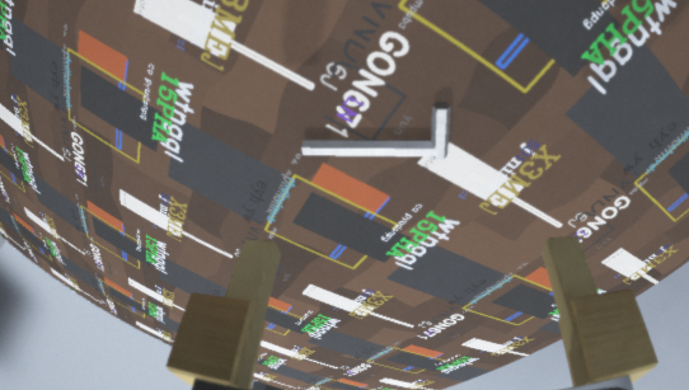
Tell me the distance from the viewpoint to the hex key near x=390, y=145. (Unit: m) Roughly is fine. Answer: about 0.15 m
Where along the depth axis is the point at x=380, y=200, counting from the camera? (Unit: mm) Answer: about 183 mm
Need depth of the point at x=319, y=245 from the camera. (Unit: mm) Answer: about 219 mm
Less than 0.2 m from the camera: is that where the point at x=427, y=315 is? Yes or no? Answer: no
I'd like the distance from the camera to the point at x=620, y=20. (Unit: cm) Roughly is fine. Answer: about 10 cm
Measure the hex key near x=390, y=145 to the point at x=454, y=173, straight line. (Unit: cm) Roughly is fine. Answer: about 4 cm
